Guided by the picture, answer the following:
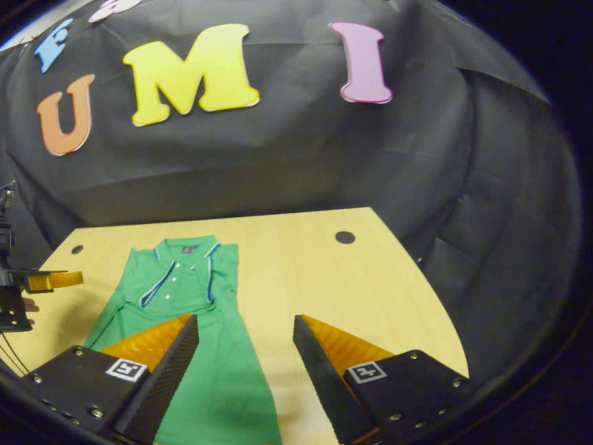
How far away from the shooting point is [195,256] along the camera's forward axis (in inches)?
19.11

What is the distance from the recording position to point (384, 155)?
58.3 cm

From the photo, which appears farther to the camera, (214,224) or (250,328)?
(214,224)

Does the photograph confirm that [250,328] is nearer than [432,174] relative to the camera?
Yes

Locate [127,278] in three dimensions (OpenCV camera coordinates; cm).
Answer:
(-38.6, 15.4, 39.0)

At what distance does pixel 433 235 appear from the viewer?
794 millimetres

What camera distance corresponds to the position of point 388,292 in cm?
40.1

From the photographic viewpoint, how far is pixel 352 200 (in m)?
0.68

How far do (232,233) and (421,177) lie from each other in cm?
62.0

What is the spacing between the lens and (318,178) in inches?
24.12

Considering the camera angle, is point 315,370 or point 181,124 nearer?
point 315,370

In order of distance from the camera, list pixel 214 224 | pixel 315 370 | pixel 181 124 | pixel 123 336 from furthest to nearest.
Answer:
pixel 214 224
pixel 181 124
pixel 123 336
pixel 315 370

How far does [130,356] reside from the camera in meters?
0.06

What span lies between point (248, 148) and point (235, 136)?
0.05 meters

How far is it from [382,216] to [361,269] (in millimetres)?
324

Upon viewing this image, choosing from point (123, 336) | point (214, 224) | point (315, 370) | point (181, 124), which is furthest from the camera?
point (214, 224)

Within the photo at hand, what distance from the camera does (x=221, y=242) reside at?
542mm

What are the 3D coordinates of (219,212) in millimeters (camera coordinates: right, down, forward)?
(-230, -34, 633)

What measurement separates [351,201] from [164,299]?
593 millimetres

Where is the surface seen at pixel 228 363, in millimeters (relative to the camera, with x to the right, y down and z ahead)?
(-92, 250, 268)

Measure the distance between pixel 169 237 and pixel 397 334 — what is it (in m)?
0.62

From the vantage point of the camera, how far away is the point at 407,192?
661 millimetres

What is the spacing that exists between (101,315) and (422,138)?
0.97 m
